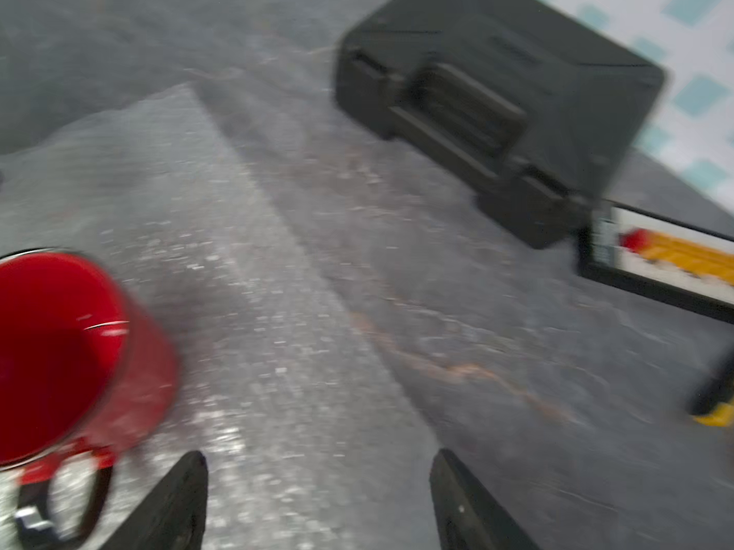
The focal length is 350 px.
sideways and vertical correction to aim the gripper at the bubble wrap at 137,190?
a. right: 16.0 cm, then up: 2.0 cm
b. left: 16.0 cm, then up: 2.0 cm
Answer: b
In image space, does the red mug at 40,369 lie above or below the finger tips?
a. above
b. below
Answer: a
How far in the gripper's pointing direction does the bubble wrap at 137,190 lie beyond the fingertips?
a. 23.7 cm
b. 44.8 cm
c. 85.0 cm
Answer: a
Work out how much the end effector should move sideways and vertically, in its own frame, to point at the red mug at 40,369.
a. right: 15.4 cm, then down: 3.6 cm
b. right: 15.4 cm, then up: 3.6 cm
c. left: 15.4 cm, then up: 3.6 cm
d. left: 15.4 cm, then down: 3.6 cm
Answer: d
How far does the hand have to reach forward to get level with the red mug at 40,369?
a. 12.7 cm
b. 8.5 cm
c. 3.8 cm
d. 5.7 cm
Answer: b
